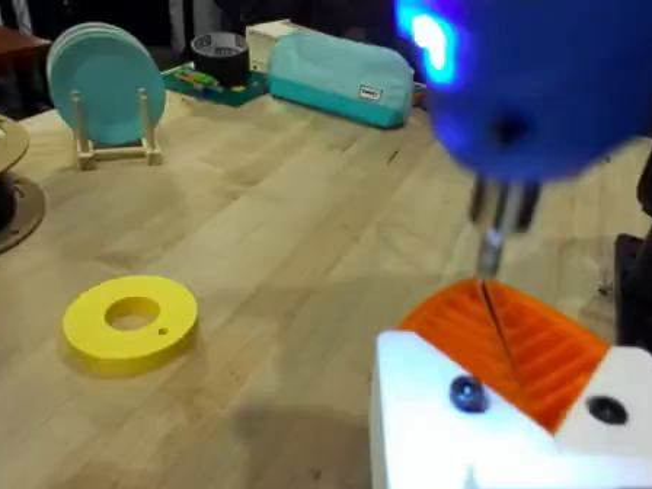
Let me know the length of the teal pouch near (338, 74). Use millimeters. 219
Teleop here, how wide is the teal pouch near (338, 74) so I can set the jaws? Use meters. 0.104
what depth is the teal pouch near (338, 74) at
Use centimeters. 76.8
